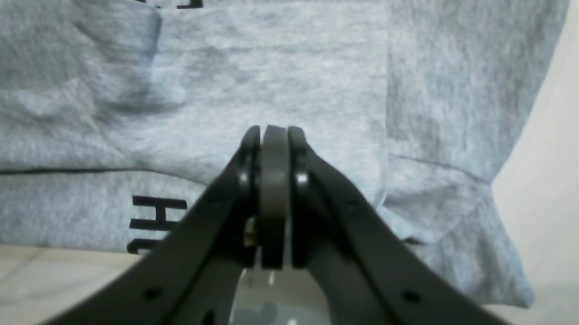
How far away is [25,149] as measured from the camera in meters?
0.181

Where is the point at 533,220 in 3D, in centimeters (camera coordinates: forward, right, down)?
(19.2, 14.3, 3.4)

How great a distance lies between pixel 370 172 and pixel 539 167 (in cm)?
10.8

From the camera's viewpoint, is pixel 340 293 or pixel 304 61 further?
pixel 304 61

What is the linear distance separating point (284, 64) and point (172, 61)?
6.1cm

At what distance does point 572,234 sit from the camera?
0.191 m

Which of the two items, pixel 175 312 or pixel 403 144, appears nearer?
pixel 175 312

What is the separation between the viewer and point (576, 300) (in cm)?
19.0

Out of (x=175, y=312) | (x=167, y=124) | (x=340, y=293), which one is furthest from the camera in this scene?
(x=167, y=124)

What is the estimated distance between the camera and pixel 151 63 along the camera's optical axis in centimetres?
17.9

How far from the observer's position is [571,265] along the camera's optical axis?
0.191 meters

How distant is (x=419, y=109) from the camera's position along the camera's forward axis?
0.609 feet

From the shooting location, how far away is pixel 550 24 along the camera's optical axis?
0.188m

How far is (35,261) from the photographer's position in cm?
19.0

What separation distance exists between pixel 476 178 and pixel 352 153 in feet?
0.248

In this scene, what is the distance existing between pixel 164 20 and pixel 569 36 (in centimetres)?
23.7

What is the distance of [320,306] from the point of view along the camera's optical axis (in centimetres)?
19.0

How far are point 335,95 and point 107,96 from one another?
0.125 meters

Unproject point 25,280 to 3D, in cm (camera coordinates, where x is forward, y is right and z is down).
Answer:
(19.0, -16.2, 7.3)

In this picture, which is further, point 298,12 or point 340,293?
point 298,12

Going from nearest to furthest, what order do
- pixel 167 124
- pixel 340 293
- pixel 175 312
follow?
pixel 175 312, pixel 340 293, pixel 167 124

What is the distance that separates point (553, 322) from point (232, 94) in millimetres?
229

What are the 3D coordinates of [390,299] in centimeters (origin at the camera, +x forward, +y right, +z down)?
(5.6, 1.7, 2.4)
